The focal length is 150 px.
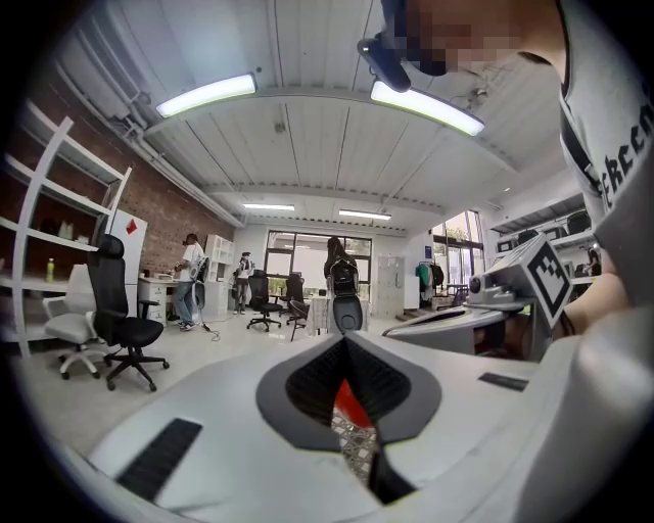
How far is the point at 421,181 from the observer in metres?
2.257

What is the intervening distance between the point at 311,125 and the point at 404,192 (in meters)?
2.037

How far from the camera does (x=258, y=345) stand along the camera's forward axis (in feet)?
5.643

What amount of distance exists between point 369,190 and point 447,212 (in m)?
1.918

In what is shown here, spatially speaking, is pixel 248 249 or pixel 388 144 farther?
pixel 248 249

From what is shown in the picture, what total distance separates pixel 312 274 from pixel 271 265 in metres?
1.117

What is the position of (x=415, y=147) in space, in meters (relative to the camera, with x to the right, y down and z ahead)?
(1.025, -1.438, 1.600)

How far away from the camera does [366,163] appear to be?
2.055m

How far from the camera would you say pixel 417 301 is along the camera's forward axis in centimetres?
397.0

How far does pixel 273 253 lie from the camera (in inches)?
154.25

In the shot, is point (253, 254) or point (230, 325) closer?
point (230, 325)

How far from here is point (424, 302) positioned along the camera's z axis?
409.2 cm

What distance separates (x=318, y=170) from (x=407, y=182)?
1.519 m

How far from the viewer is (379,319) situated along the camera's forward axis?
12.069ft

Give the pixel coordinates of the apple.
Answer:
(345, 400)

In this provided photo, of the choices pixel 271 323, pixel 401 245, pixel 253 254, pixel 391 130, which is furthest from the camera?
pixel 401 245

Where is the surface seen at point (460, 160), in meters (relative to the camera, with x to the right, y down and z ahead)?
(1.764, -1.391, 1.598)

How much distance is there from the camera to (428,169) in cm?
194.2
